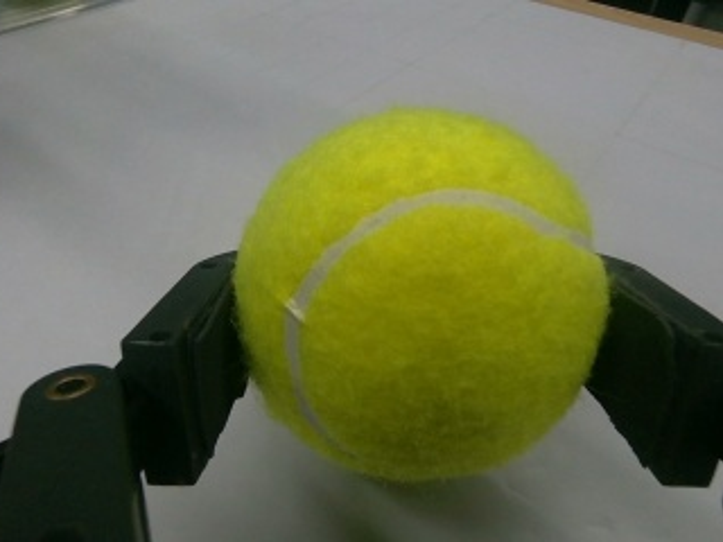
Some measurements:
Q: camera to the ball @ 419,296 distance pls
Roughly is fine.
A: Approximately 2 inches.
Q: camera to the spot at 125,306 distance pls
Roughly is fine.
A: Approximately 6 inches.
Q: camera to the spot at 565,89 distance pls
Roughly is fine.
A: Approximately 10 inches.
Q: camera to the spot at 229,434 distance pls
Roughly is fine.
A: Approximately 5 inches.
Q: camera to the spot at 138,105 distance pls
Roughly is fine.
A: Approximately 10 inches.
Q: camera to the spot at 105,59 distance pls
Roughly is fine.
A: Approximately 11 inches.
